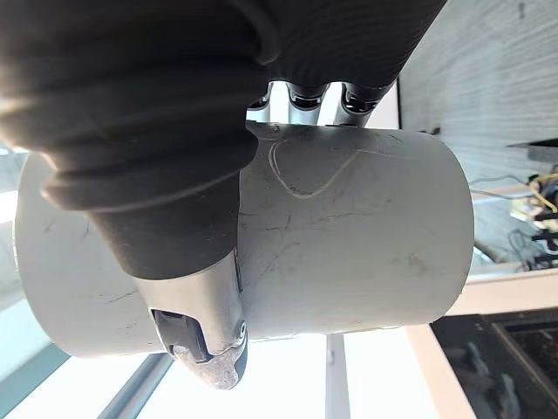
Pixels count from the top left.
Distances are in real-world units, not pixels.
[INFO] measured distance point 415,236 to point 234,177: 68 mm
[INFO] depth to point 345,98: 107 mm
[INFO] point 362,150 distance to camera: 97 mm
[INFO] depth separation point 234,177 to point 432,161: 34 mm
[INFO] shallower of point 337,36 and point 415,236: point 337,36
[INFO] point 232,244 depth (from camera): 77 mm
